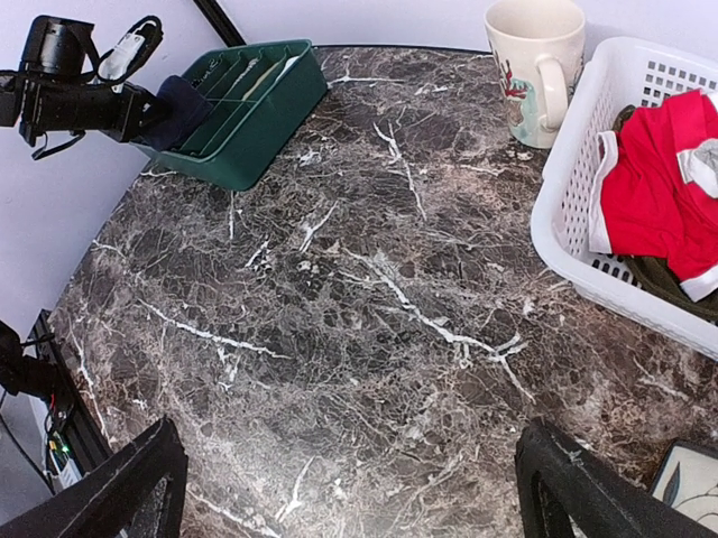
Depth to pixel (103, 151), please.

63.1 cm

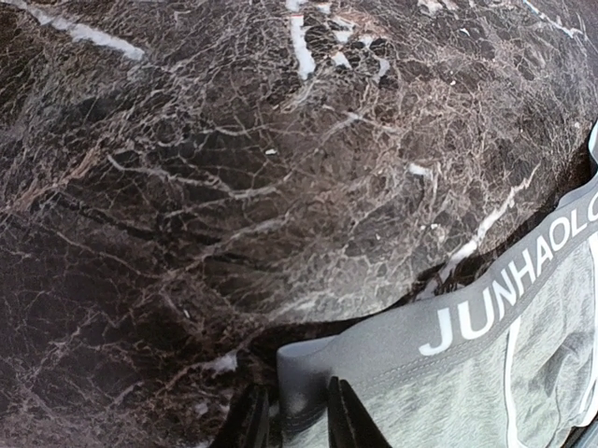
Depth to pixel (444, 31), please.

11.5 cm

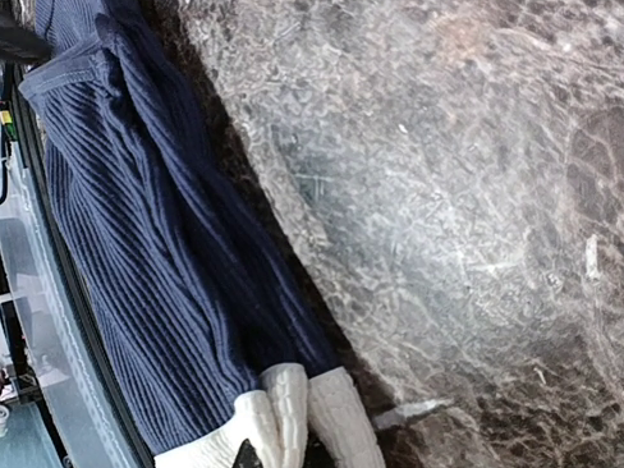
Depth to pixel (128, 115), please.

10.2 cm

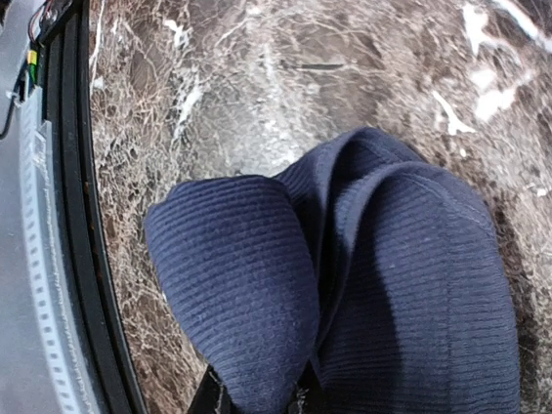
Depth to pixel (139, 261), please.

15.7 cm

